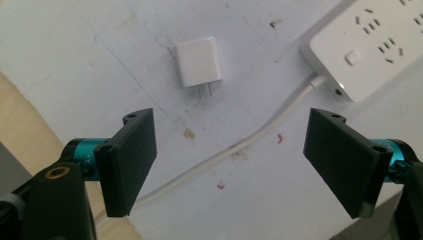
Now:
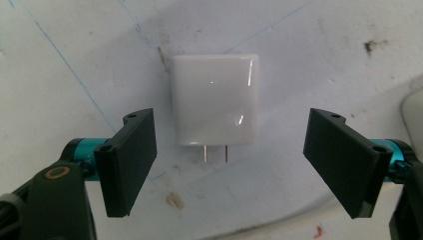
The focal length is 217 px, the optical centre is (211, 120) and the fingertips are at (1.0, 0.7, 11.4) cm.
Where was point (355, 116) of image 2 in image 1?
[278, 61]
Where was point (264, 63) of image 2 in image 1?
[222, 43]
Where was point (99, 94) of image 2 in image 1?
[140, 77]
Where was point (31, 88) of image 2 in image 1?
[105, 81]
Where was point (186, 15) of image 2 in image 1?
[178, 28]
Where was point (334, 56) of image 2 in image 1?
[257, 33]
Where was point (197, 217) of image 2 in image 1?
[204, 142]
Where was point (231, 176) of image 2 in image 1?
[218, 110]
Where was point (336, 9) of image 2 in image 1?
[250, 10]
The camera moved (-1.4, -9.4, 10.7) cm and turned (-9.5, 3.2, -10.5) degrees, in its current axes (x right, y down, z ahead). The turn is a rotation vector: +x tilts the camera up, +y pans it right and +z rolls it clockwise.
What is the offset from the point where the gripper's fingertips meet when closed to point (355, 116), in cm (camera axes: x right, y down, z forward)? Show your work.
Match in image 1: (278, 61)
Lens distortion: small
Without the rotation = (278, 61) rotated by (9.5, -3.2, 10.5) degrees = (282, 35)
Shift in y = 35 - 116 = -81 px
Pixels from centre = 35 - 120 = -85 px
Depth = (focal length * move down - pixels from centre * move ahead) / shift = (217 * (-9.4) - (-85) * 10.7) / (-81) = (-2039.8 - (-909.5)) / (-81) = -1130.3 / (-81) = 14.0 cm
Right of the camera = (x - centre x) * depth / focal length = (355 - 211) * 14.0 / 217 = 9.3 cm
Down from the camera = (y - centre y) * depth / focal length = (116 - 120) * 14.0 / 217 = -0.3 cm
Offset = (right, down, depth) - fingertips = (9.3, -0.3, 14.0) - (1.0, 0.7, 11.4) = (8.3, -1.0, 2.6) cm
Between the fingers? no
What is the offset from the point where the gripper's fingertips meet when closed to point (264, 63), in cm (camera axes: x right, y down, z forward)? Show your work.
Match in image 1: (222, 43)
Lens distortion: small
Without the rotation = (222, 43) rotated by (9.5, -3.2, 10.5) degrees = (229, 3)
Shift in y = 3 - 63 = -60 px
Pixels from centre = 3 - 120 = -117 px
Depth = (focal length * move down - pixels from centre * move ahead) / shift = (217 * (-9.4) - (-117) * 10.7) / (-60) = (-2039.8 - (-1251.9)) / (-60) = -787.9 / (-60) = 13.1 cm
Right of the camera = (x - centre x) * depth / focal length = (264 - 211) * 13.1 / 217 = 3.2 cm
Down from the camera = (y - centre y) * depth / focal length = (63 - 120) * 13.1 / 217 = -3.4 cm
Offset = (right, down, depth) - fingertips = (3.2, -3.4, 13.1) - (1.0, 0.7, 11.4) = (2.2, -4.1, 1.7) cm
Between the fingers? no
